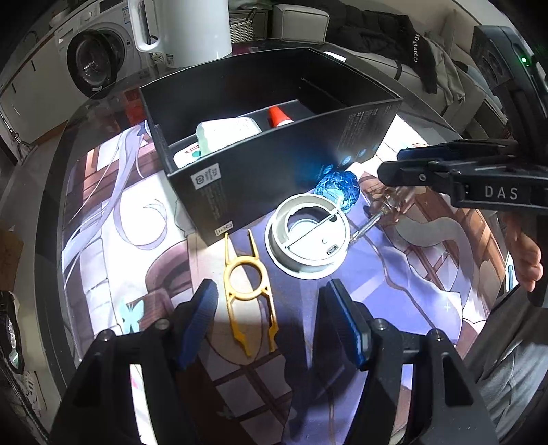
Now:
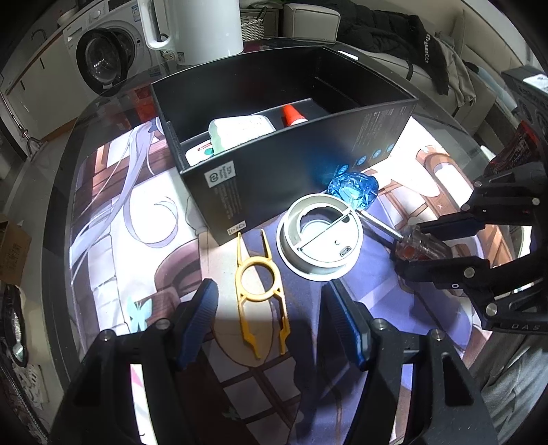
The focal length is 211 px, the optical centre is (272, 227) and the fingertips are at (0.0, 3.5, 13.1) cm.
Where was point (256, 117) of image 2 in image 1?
[243, 119]
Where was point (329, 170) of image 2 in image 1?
[315, 170]
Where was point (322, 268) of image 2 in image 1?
[310, 267]
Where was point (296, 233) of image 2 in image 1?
[284, 232]
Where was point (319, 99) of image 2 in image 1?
[305, 100]
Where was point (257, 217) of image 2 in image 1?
[244, 217]
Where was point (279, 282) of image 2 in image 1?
[267, 280]
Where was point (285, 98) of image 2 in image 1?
[272, 100]
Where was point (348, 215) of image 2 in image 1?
[335, 214]
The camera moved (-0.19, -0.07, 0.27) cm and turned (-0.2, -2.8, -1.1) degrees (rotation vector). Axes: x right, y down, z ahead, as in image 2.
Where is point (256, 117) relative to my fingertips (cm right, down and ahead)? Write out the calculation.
In image 1: (243, 119)
Lens distortion: too large to triangulate
Depth by eye ≈ 16.1 cm
Right of the camera ≈ -1.4 cm
Down from the camera ≈ -9.4 cm
From the fingertips = (right, down, depth) − fingertips = (-1.4, -9.4, 16.1) − (0.0, 3.5, 13.1) = (-1.4, -12.9, 3.0) cm
Between the fingers? no
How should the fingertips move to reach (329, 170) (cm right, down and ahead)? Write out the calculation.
In image 1: (315, 170)
Lens distortion: small
Corrected for the turn = (315, 170) rotated by (0.2, 2.8, 1.1) degrees = (327, 169)
Disparity in x = 327 − 329 = -2 px, too small to triangulate
Depth by eye ≈ 13.2 cm
Right of the camera ≈ 3.8 cm
Down from the camera ≈ -3.8 cm
From the fingertips = (right, down, depth) − fingertips = (3.8, -3.8, 13.2) − (0.0, 3.5, 13.1) = (3.8, -7.3, 0.1) cm
Between the fingers? no
